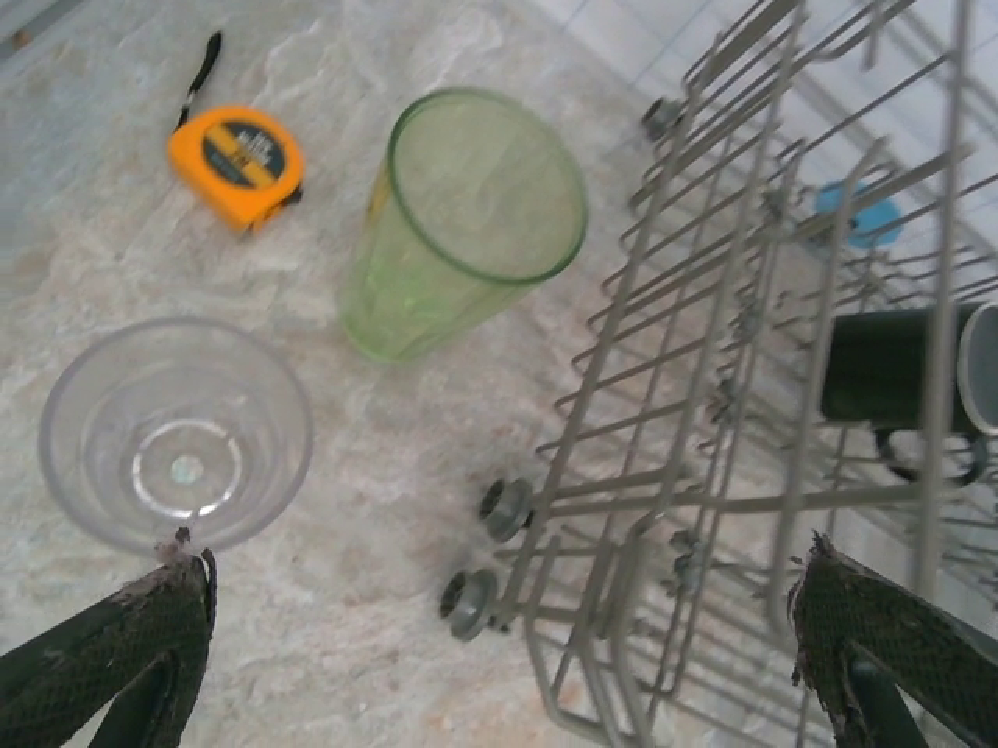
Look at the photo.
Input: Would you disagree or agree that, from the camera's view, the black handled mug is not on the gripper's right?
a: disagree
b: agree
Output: a
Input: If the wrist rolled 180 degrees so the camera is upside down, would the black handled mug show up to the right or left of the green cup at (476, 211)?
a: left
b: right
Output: a
